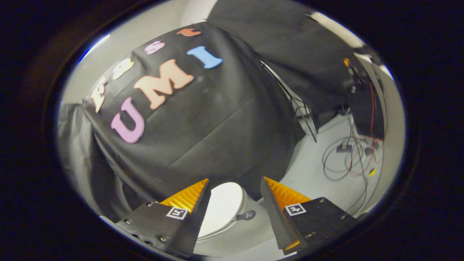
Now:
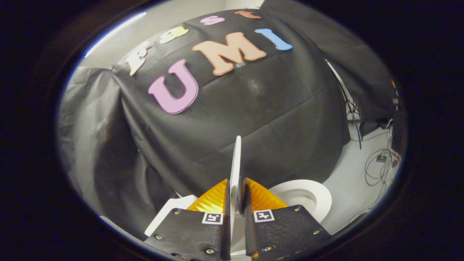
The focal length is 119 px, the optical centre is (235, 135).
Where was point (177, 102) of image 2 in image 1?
[132, 133]
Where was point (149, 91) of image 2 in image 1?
[112, 126]
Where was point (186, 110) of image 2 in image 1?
[139, 139]
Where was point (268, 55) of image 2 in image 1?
[195, 78]
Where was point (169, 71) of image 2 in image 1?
[121, 108]
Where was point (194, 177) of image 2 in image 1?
[158, 190]
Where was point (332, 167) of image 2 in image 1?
[284, 167]
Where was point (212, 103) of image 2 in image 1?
[155, 131]
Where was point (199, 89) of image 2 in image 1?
[145, 122]
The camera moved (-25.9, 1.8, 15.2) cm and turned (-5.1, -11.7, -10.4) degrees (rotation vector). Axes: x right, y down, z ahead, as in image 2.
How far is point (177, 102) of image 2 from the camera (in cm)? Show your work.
Match in image 1: (132, 133)
Lens distortion: too large to triangulate
Depth by eye ≈ 63.4 cm
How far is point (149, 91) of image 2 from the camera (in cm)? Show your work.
Match in image 1: (112, 126)
Lens distortion: too large to triangulate
Depth by eye ≈ 60.5 cm
